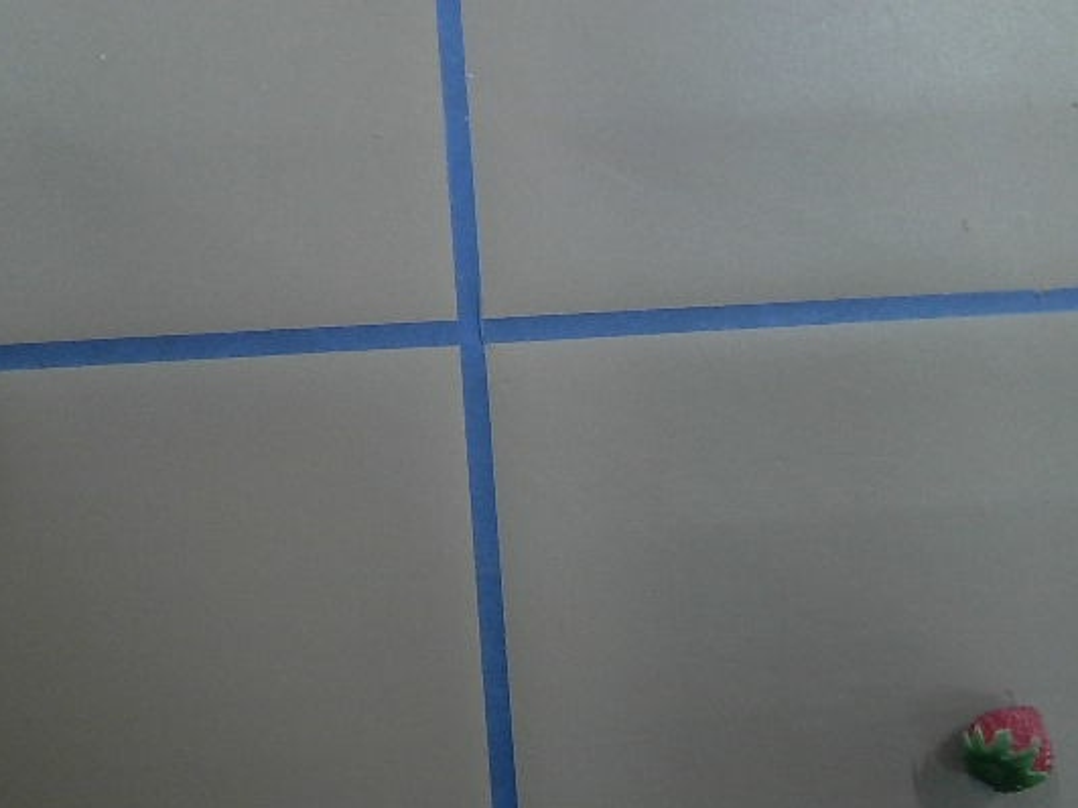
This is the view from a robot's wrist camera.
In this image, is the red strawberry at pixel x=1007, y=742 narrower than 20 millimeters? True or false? false
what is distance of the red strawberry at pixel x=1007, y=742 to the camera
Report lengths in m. 0.349 meters
